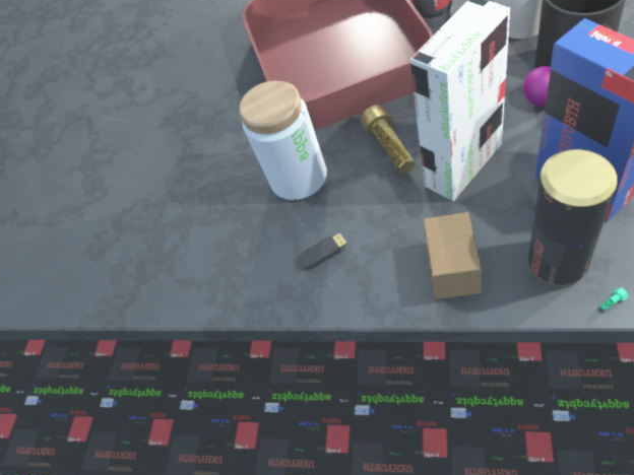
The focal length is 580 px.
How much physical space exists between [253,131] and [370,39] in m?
0.28

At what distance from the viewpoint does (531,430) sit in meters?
1.11

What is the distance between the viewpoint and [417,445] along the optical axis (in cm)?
114.2

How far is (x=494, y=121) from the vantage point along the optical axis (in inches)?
22.39

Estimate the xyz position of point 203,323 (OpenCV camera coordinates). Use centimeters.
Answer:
(-11.1, 8.4, 58.2)

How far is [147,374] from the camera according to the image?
1.35 meters

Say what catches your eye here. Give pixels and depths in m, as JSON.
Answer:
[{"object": "plug", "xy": [321, 252], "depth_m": 0.584}, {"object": "tray", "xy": [338, 39], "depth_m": 0.762}, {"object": "bolt", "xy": [615, 298], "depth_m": 0.495}, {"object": "jar", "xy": [282, 139], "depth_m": 0.551}]

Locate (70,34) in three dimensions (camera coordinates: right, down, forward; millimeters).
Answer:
(-381, -316, 907)

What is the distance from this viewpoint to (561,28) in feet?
1.90

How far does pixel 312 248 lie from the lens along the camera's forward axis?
589mm

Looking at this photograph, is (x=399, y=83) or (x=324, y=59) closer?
(x=399, y=83)

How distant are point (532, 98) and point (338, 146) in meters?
0.22

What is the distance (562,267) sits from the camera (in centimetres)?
48.8

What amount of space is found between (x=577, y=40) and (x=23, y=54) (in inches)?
31.93

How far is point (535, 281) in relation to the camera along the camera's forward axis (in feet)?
1.73

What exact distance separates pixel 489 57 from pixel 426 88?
64mm
